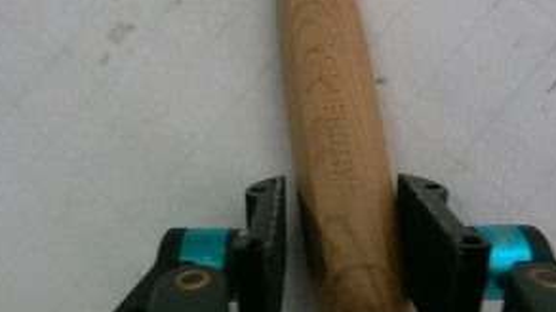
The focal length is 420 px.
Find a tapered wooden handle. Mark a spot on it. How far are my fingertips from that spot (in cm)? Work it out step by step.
Where the fingertips would meet: pixel (331, 219), depth ≈ 11.2 cm
Tapered wooden handle: pixel (330, 96), depth ≈ 10.6 cm
Forward = object depth - fingertip depth = 10.6 - 11.2 = -0.6 cm
Right of the fingertips ≈ -0.1 cm
Down from the fingertips ≈ -3.2 cm
Distance = √(forward² + right² + down²) = √((-0.6)² + (-0.1)² + (-3.2)²) = 3.3 cm
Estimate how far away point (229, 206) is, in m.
0.115
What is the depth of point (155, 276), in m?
0.072
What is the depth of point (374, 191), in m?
0.089
